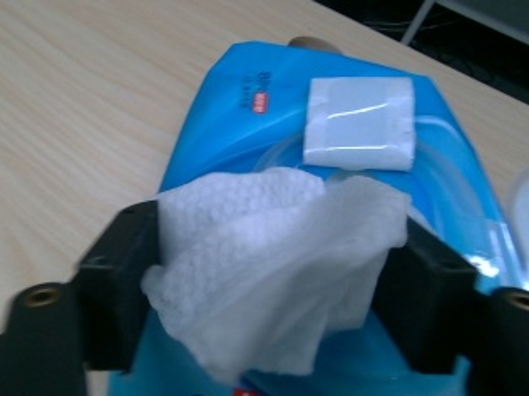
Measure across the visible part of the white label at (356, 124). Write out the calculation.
True size ≈ 3.8 cm
Edge pixels: (305, 124), (414, 124)
Apparent size = 414 - 305 = 109 px
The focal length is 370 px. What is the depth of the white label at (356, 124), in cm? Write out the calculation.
Depth = focal length · true size / apparent size = 370 · 3.8 / 109 = 12.9 cm
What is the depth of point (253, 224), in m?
0.085
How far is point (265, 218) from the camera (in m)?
0.086
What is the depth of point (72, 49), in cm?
24.6
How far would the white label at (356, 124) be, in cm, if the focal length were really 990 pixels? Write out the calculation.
Depth = focal length · true size / apparent size = 990 · 3.8 / 109 = 34.5 cm
